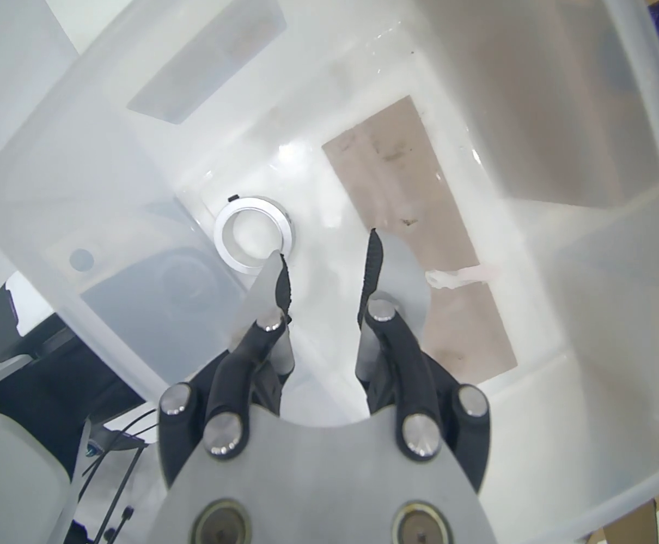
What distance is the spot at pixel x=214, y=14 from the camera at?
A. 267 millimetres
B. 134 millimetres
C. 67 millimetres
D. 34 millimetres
C
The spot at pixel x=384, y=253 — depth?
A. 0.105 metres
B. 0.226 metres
A
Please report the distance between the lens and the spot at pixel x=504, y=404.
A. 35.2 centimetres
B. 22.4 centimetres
B
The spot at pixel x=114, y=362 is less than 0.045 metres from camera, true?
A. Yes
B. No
B
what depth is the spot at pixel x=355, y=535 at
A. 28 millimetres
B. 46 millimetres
B
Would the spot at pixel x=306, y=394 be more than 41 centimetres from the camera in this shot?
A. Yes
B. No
B
